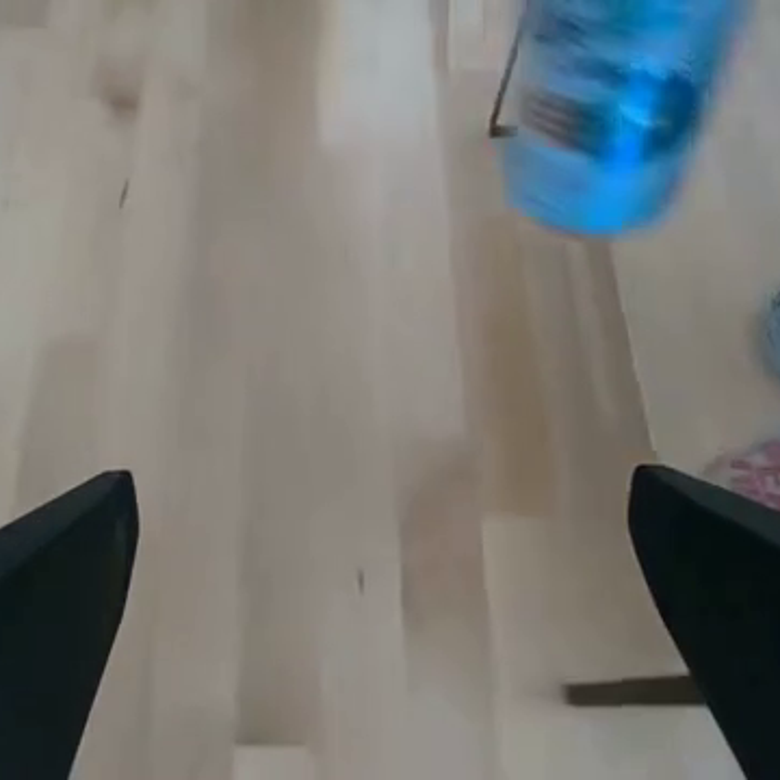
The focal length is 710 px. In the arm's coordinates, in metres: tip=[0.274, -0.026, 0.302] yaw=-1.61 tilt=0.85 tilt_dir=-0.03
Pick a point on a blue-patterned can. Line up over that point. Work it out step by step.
Blue-patterned can: at (620, 57)
Spot straight below the gripper: (335, 692)
Offset right in the picture: about 0.068 m
Offset up in the picture: about 0.124 m
Picture right, in the arm's axes = (cos(yaw), sin(yaw)) = (cos(-1.61), sin(-1.61)) = (-0.039, -0.999)
Picture up, in the arm's axes = (-sin(yaw), cos(yaw)) = (0.999, -0.039)
Move = offset right * picture right + offset up * picture up = 0.068 * (-0.039, -0.999) + 0.124 * (0.999, -0.039) = (0.121, -0.073) m
Target = tip + move = (0.274, -0.026) + (0.121, -0.073) = (0.395, -0.099) m
Distance to move = sqrt(0.121^2 + (-0.073)^2) = 0.141 m
Lined up before moving (within 0.02 m)? 0.141 >= 0.02, so no
